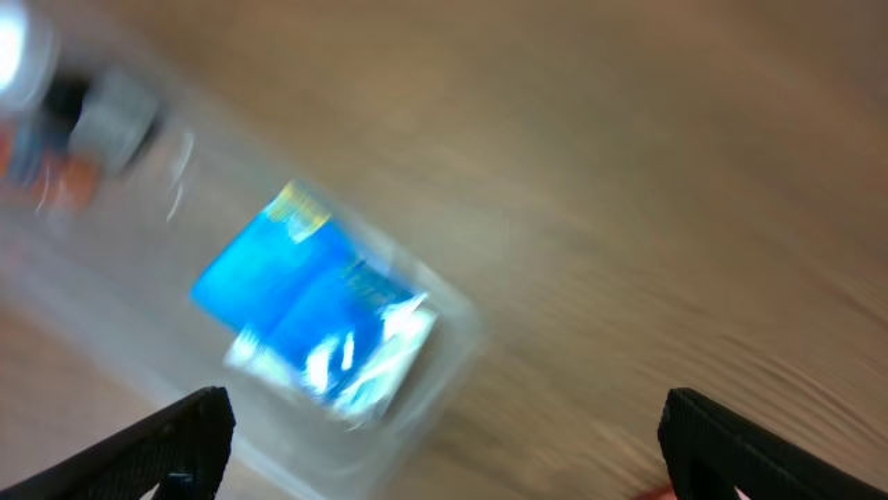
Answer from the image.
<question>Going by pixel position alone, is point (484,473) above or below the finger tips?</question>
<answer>below</answer>
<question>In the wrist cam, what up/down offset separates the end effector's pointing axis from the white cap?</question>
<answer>up: 7.2 cm</answer>
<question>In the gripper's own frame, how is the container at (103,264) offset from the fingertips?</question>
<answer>left: 25.9 cm; down: 8.2 cm; forward: 23.1 cm</answer>
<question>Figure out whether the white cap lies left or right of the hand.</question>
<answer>left</answer>
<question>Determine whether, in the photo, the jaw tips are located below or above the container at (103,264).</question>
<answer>below</answer>
